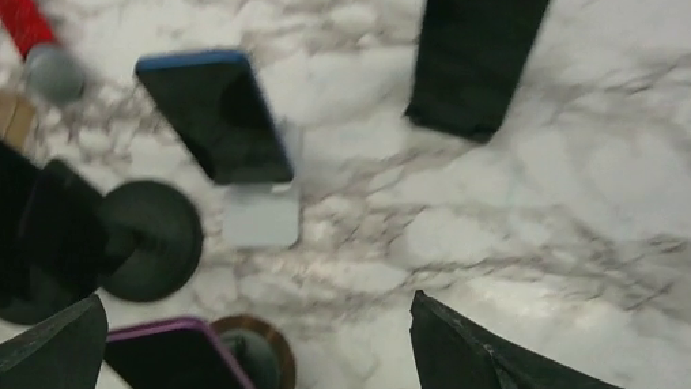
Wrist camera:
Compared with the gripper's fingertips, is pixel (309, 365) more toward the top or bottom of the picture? bottom
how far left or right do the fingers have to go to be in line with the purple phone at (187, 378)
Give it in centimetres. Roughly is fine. 5 centimetres to the left
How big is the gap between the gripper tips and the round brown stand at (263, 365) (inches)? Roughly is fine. 11 inches
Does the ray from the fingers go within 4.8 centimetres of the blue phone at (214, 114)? nope
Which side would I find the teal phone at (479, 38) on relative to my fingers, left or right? right
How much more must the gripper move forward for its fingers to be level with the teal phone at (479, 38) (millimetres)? 231 millimetres
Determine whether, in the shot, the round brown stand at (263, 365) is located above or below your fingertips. below
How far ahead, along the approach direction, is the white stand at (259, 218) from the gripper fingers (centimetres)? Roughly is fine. 22 centimetres
